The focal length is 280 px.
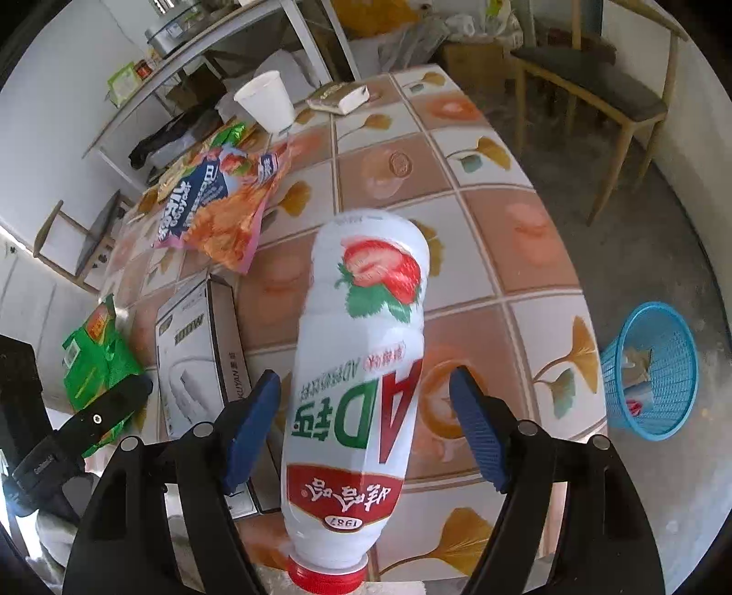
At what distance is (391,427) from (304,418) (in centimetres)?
3.4

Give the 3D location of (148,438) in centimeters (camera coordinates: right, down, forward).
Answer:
(-21.4, 13.5, 19.7)

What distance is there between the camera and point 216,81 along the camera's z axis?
1.310m

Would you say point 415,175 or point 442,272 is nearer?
point 442,272

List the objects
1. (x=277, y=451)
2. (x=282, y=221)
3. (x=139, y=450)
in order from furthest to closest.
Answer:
(x=282, y=221)
(x=277, y=451)
(x=139, y=450)

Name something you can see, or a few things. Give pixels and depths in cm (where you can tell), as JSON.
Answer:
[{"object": "white paper cup", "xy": [268, 101], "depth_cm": 29.9}, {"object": "tiled table", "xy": [526, 256], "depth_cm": 16.9}, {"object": "white strawberry drink bottle", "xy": [357, 389], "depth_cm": 10.2}, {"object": "wooden chair", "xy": [595, 92]}, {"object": "blue mesh basket", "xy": [654, 371]}, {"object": "small flat packet", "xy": [339, 99], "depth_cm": 29.6}]

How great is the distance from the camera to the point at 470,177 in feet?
0.680

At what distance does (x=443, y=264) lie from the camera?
0.181 m

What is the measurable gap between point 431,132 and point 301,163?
148mm

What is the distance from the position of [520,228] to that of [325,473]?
196mm

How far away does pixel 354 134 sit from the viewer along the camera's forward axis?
285mm

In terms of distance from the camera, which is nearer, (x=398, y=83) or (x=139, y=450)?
(x=139, y=450)

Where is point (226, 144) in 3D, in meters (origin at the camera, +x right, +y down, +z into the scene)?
(-0.161, -0.188, 0.268)

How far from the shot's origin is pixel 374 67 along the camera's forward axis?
1.084 meters

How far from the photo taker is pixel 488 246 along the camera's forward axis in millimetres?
177

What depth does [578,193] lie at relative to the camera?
0.669 m

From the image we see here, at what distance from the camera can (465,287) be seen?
0.170 m

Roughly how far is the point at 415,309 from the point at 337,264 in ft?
0.129
